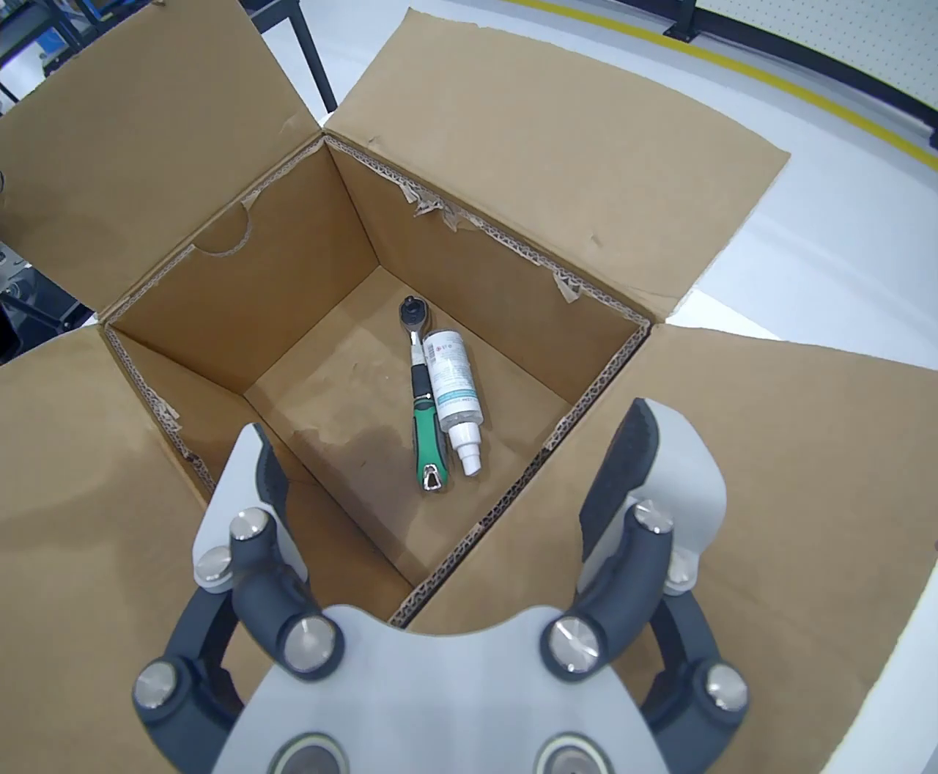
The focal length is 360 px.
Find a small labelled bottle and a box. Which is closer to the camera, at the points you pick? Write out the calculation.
Small labelled bottle: at (444, 350), depth ≈ 31.8 cm
Box: at (552, 197), depth ≈ 21.2 cm
Compare the depths: 21.2 < 31.8
Closer: box
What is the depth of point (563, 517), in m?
0.158
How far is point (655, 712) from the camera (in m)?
0.065
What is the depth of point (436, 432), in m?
0.311
